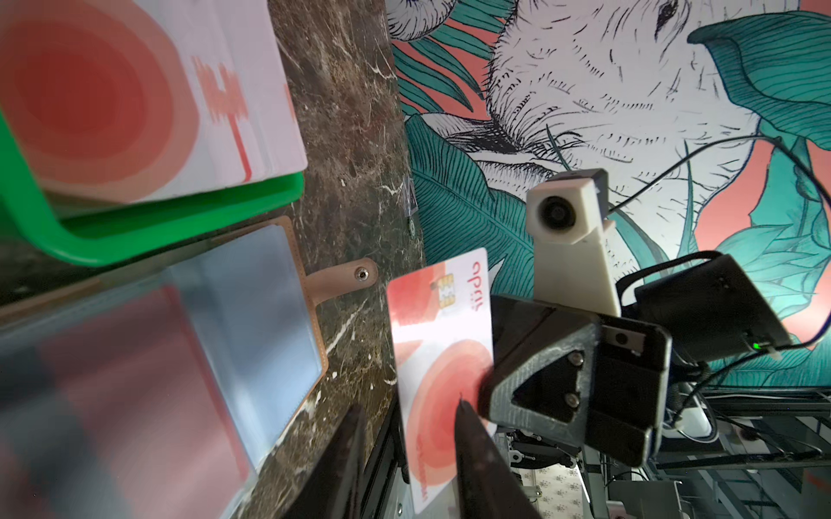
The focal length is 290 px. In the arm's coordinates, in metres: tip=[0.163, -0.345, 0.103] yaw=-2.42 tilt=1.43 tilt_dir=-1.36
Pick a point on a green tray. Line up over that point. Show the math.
Green tray: pixel (180, 215)
Spot straight below the gripper: (407, 416)
Gap right in the image: about -0.059 m
Gap up in the image: about 0.045 m
Image right, in the arm's axes = (cos(yaw), sin(yaw)) = (cos(-2.42), sin(-2.42)) = (-0.751, -0.661)
Image up, in the arm's axes = (-sin(yaw), cos(yaw)) = (0.661, -0.751)
Move = gap right * image right + gap up * image up = -0.059 * (-0.751, -0.661) + 0.045 * (0.661, -0.751) = (0.074, 0.005) m
Goal = tip + move = (0.163, -0.345) + (0.074, 0.005) = (0.237, -0.340) m
Length of the move = sqrt(0.074^2 + 0.005^2) = 0.074 m
Already lined up (within 0.02 m)? 0.074 >= 0.02, so no
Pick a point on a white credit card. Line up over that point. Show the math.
White credit card: pixel (438, 360)
Spot straight below the gripper: (407, 416)
Gap right in the image: about 0.001 m
Gap up in the image: about 0.016 m
Image right, in the arm's axes = (cos(yaw), sin(yaw)) = (cos(-2.42), sin(-2.42)) = (-0.751, -0.661)
Image up, in the arm's axes = (-sin(yaw), cos(yaw)) = (0.661, -0.751)
Move = gap right * image right + gap up * image up = 0.001 * (-0.751, -0.661) + 0.016 * (0.661, -0.751) = (0.010, -0.013) m
Goal = tip + move = (0.163, -0.345) + (0.010, -0.013) = (0.173, -0.358) m
Length of the move = sqrt(0.010^2 + (-0.013)^2) = 0.016 m
Already lined up (within 0.02 m)? 0.016 < 0.02, so yes
